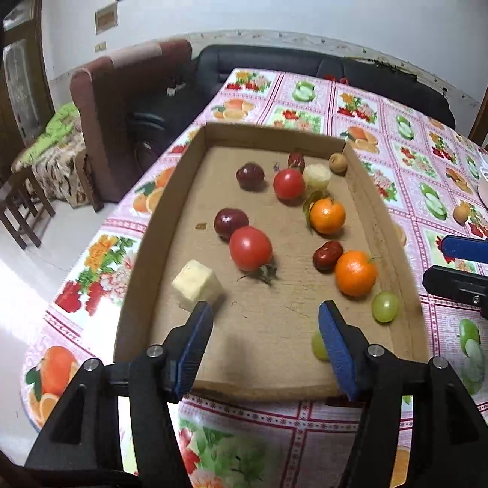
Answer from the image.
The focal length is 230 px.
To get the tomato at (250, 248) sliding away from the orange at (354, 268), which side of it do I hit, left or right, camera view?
right

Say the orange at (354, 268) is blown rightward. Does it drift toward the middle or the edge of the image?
the edge

